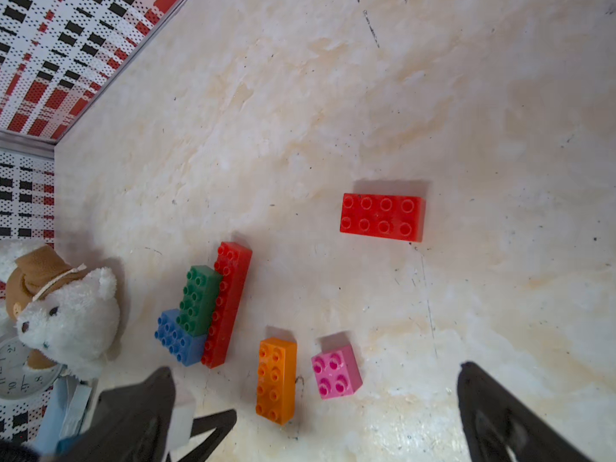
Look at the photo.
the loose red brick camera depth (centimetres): 22.8
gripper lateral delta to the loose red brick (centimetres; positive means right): 5.6
